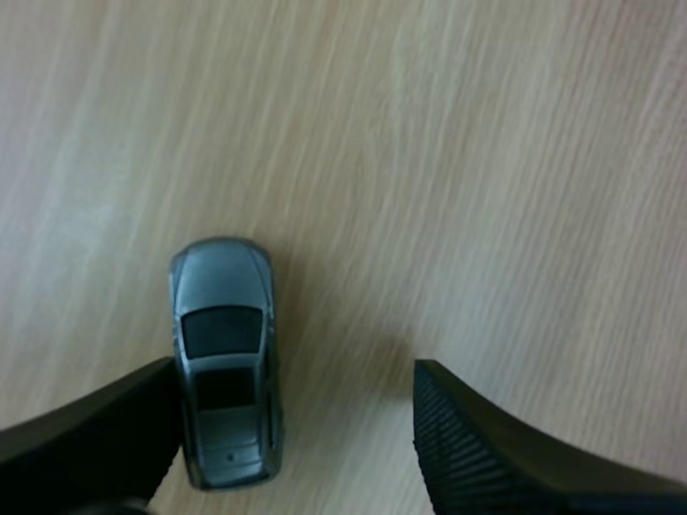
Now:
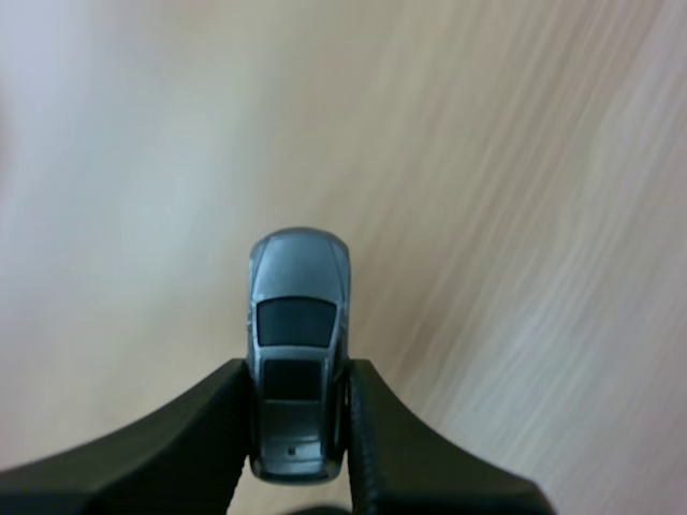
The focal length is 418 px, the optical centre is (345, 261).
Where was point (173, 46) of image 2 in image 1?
out of view
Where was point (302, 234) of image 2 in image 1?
moved
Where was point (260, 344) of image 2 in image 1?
moved
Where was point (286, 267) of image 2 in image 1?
moved
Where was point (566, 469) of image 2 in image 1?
hidden
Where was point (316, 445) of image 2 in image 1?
moved
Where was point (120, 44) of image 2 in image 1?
out of view
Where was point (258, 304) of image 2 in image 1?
moved
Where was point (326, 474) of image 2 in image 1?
on the gripper
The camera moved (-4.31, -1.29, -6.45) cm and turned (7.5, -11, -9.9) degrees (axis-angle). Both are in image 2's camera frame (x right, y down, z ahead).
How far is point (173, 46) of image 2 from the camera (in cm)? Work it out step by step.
In image 1: out of view, so can't triangulate
Depth ≈ 17.5 cm
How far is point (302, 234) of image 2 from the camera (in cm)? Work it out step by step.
In image 1: it moved, so can't triangulate
Depth ≈ 10.4 cm
